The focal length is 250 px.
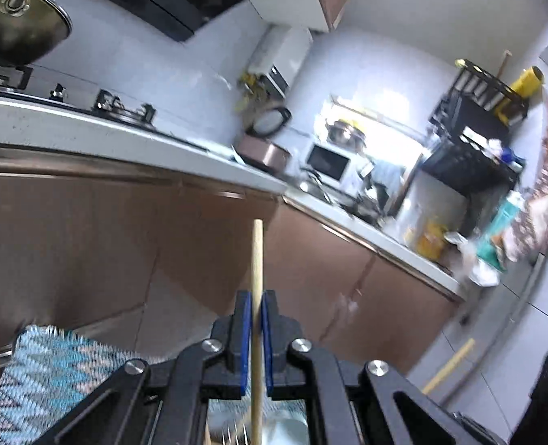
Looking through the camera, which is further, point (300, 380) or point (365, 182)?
point (365, 182)

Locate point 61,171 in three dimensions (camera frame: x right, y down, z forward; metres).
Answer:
(-0.270, -0.069, 0.227)

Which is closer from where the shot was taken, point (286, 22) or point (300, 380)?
point (300, 380)

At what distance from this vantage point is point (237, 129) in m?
1.465

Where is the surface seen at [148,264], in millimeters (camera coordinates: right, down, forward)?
(-273, 90, 491)

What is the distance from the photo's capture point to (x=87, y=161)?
259 millimetres

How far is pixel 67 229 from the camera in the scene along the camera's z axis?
0.271 metres

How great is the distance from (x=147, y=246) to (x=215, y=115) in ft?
3.325

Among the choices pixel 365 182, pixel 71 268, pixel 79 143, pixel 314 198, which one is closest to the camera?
pixel 79 143

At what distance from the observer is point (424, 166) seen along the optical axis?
1235 mm

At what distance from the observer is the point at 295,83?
5.113 ft

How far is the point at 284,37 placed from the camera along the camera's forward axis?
1.141m

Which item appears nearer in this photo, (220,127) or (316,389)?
(316,389)

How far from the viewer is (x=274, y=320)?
9.5 cm

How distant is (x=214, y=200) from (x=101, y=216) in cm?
30.9

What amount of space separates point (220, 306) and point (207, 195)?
662 millimetres

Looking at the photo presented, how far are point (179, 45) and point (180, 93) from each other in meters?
0.237

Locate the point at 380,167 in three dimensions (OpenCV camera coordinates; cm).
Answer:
(54.7, -28.2, 117.7)

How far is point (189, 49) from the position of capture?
0.856m

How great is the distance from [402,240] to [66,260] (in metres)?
1.473

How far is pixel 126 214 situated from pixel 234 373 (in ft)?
1.287

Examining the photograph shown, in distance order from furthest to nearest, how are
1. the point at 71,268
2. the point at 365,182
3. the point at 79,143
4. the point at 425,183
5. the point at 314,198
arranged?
the point at 425,183
the point at 365,182
the point at 314,198
the point at 71,268
the point at 79,143

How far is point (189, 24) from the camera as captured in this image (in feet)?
2.253
